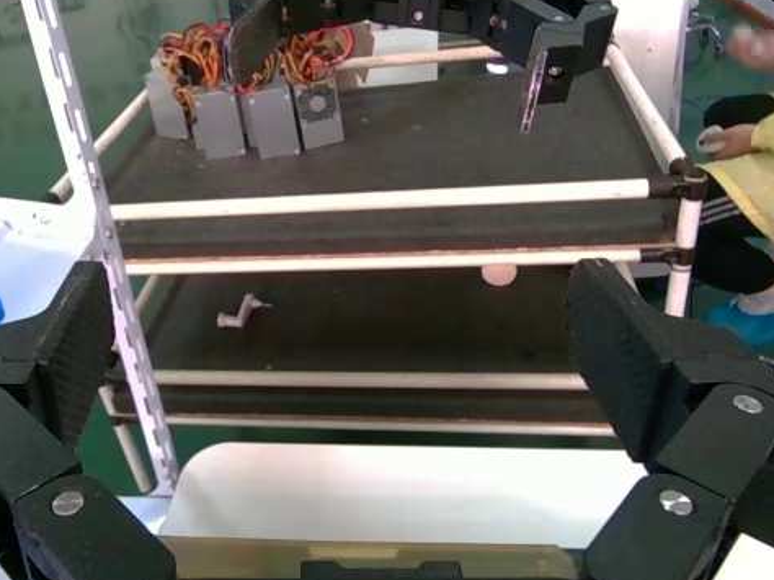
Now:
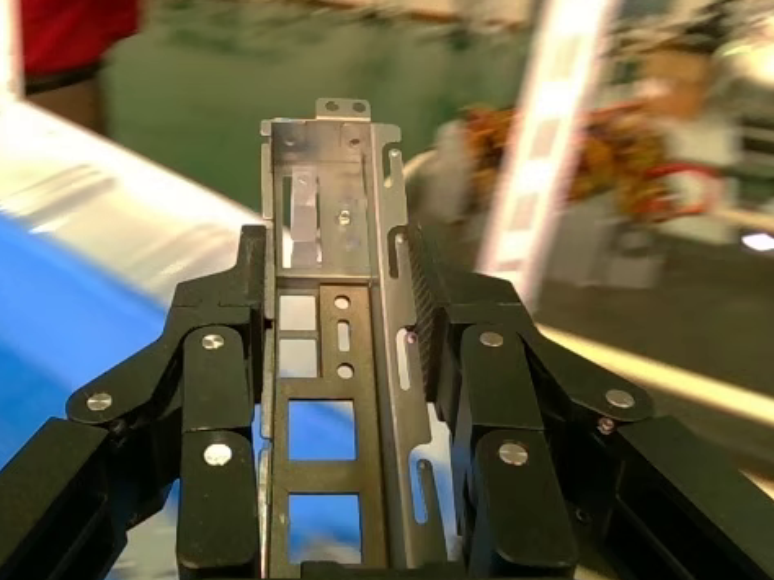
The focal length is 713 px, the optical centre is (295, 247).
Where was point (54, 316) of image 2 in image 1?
out of view
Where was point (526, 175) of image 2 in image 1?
[55, 93]
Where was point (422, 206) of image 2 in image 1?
[162, 134]
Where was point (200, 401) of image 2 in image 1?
on the gripper
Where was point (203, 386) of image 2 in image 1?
on the gripper
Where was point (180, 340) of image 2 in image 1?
on the gripper
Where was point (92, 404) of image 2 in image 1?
on the gripper
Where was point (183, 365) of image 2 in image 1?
on the gripper
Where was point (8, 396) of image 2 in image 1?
out of view
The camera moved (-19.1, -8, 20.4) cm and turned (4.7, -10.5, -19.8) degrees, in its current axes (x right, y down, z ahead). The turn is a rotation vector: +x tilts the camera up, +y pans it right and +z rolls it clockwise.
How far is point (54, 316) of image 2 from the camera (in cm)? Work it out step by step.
Match in image 1: out of view, so can't triangulate
Depth: about 37.4 cm
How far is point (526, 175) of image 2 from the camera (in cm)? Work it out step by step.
Match in image 1: (55, 93)
Lens distortion: small
Without the rotation = (55, 93) rotated by (-4.7, 10.5, 19.8) degrees = (246, 110)
Disparity in x = 246 - 526 = -280 px
Pixels from centre = 246 - 295 = -49 px
Depth = (focal length * move right - pixels from centre * move ahead) / disparity = (713 * (-19.1) - (-49) * 20.4) / (-280) = (-13618.3 - (-999.6)) / (-280) = -12618.7 / (-280) = 45.1 cm
